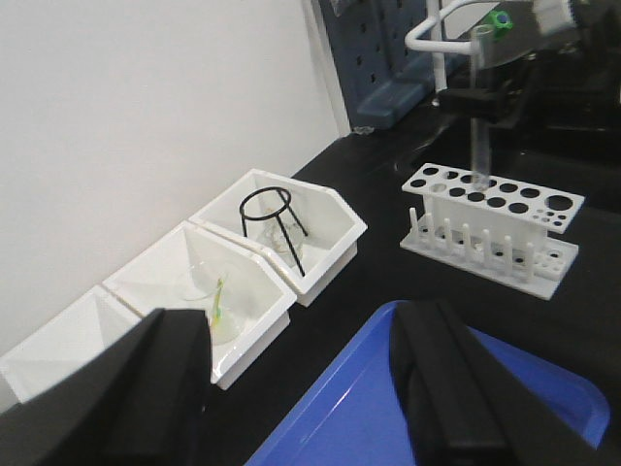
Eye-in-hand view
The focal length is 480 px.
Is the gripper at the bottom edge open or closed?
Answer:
It is open.
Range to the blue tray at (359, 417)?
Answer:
545 mm
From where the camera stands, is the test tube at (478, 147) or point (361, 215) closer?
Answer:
the test tube at (478, 147)
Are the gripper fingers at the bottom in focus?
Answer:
No, the dark fingers at the bottom are blurry.
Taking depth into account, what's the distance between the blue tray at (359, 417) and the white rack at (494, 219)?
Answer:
305 mm
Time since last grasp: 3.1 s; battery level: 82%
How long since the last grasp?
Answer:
3.1 s
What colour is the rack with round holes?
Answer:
The rack with round holes is white.
